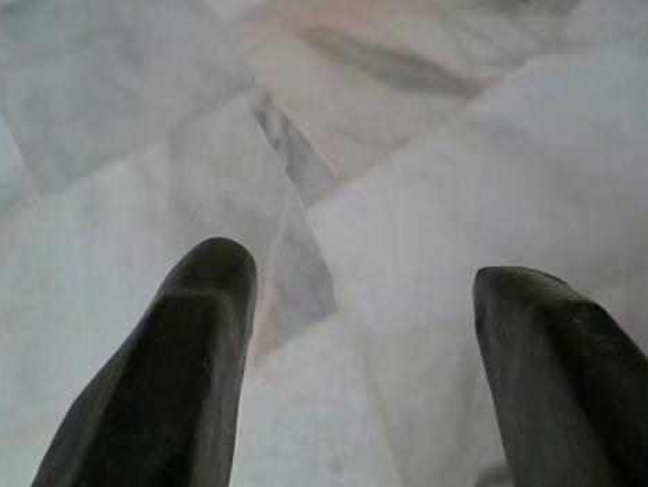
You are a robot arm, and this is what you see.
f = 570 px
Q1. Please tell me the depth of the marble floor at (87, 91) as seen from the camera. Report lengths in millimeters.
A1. 789 mm

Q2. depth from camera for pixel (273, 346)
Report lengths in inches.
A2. 23.9 in

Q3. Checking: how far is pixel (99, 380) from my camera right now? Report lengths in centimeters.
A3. 6.4 cm

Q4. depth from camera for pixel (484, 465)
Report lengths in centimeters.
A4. 54.0 cm

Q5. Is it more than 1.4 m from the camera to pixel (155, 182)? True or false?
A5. false

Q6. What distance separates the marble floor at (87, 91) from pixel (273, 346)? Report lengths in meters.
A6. 0.461 m

